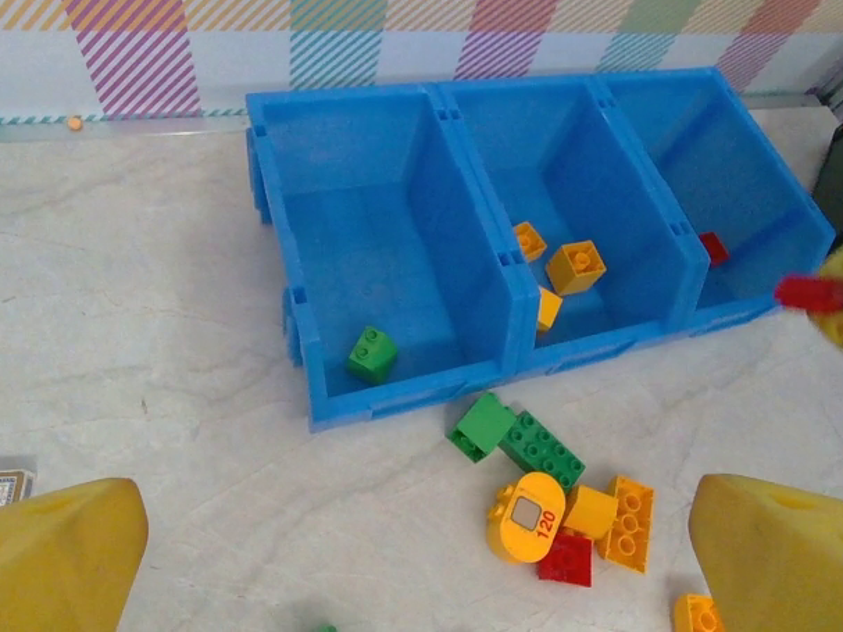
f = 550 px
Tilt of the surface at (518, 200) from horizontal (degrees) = 1°
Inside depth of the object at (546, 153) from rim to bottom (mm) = 110 millimetres
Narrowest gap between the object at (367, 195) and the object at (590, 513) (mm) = 96 millimetres
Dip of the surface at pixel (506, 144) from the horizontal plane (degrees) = 89°
